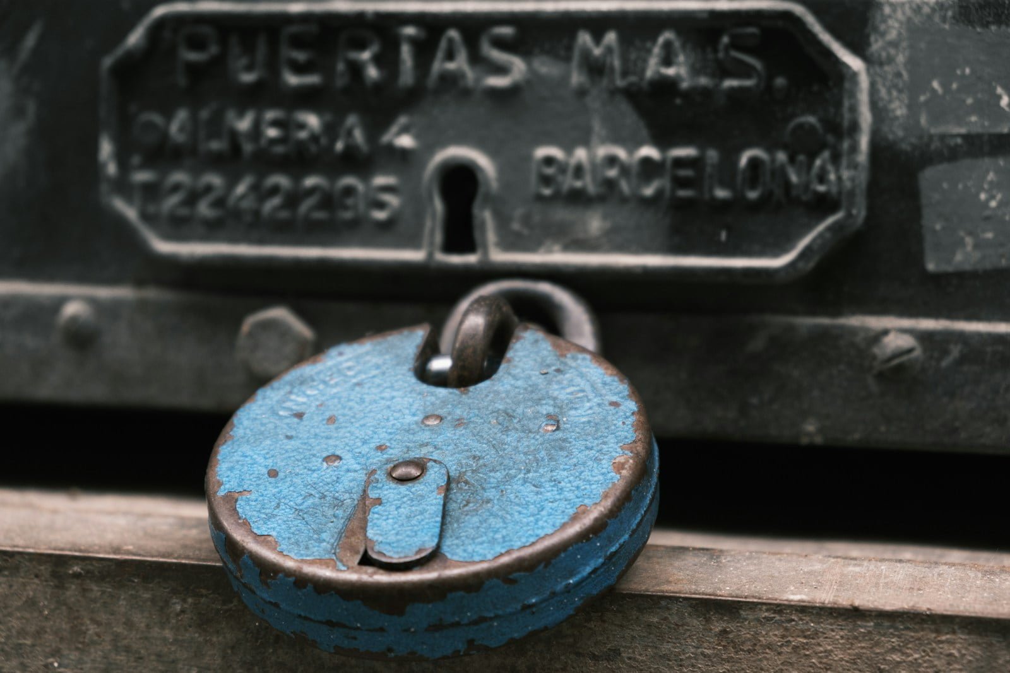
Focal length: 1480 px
1. Give me the depth of the spot at (429,173).
It's roughly 321 mm from the lens.
2. Give me the depth of the padlock at (433,491).
It's roughly 239 mm from the lens.
3. Give me the depth of the keyhole at (459,209).
It's roughly 330 mm from the lens.
4. Give me the depth of the hex bolt at (273,341).
It's roughly 332 mm from the lens.
5. Give me the depth of the padlock shackle at (540,299).
It's roughly 314 mm from the lens.
6. Give me the depth of the spot at (921,185).
It's roughly 306 mm from the lens.
